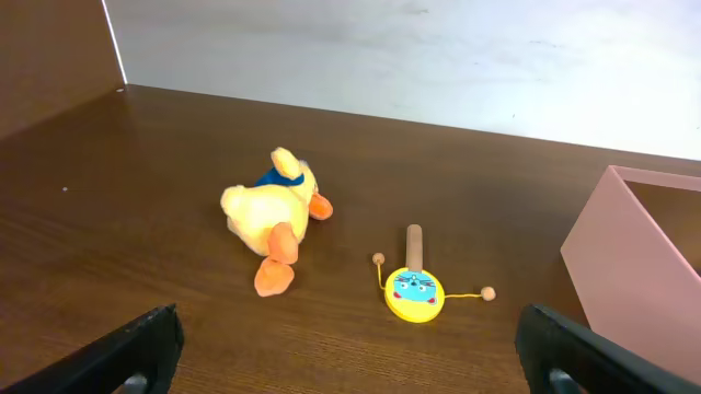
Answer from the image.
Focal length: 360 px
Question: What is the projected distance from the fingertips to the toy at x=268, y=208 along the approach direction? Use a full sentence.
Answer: The approach-axis offset between the TCP and the toy at x=268, y=208 is 19.9 cm.

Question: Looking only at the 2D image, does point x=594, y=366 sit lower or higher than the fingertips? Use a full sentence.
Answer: Point x=594, y=366 is lower in the 2D image.

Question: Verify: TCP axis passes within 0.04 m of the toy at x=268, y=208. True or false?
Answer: false

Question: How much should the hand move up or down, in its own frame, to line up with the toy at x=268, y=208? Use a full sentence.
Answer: The up/down move of the end effector in its own frame that lines it up with the toy at x=268, y=208 is 7.0 cm down.

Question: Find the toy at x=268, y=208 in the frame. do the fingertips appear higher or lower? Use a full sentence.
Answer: The fingertips are lower in the frame.

